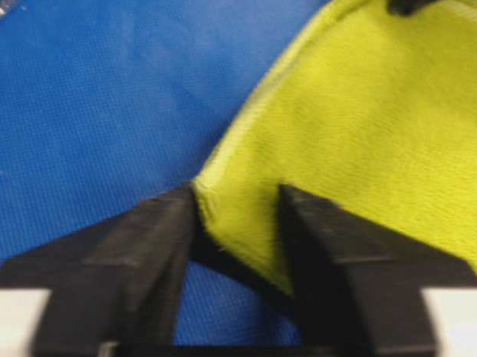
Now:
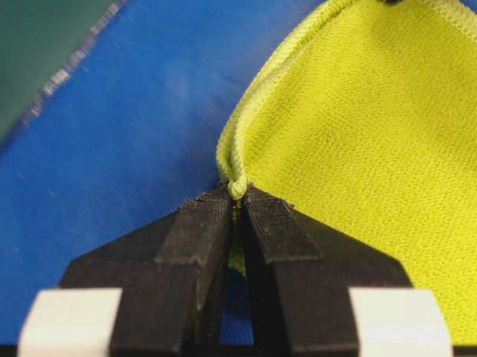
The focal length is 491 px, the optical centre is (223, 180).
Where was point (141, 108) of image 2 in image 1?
[79, 46]
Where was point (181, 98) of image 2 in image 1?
[123, 36]
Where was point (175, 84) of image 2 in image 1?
[117, 22]
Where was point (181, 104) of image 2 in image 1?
[123, 43]
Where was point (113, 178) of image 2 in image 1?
[46, 118]
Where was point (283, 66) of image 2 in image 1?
moved
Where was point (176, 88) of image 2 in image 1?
[118, 27]
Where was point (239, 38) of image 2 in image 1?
out of view
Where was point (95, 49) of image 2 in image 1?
out of view
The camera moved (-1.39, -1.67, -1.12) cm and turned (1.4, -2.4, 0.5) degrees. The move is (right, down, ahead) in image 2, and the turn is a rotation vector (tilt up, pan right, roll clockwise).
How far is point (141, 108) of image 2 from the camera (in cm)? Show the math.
Same point in image 1: (79, 46)
Lens distortion: small
Without the rotation = (79, 46) rotated by (-1.4, 2.4, -0.5) degrees = (101, 61)
Shift in y = 61 - 108 = -47 px
Pixels from centre = 61 - 180 = -119 px
Depth = (focal length × move down - pixels from centre × move ahead) / shift = (491 × (-1.67) - (-119) × (-1.12)) / (-47) = (-819.97 - 133.28) / (-47) = -953.25 / (-47) = 20.3 cm
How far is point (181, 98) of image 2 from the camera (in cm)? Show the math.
Same point in image 1: (123, 36)
Lens distortion: small
Without the rotation = (123, 36) rotated by (-1.4, 2.4, -0.5) degrees = (144, 51)
Shift in y = 51 - 98 = -47 px
Pixels from centre = 51 - 180 = -129 px
Depth = (focal length × move down - pixels from centre × move ahead) / shift = (491 × (-1.67) - (-129) × (-1.12)) / (-47) = (-819.97 - 144.48) / (-47) = -964.45 / (-47) = 20.5 cm
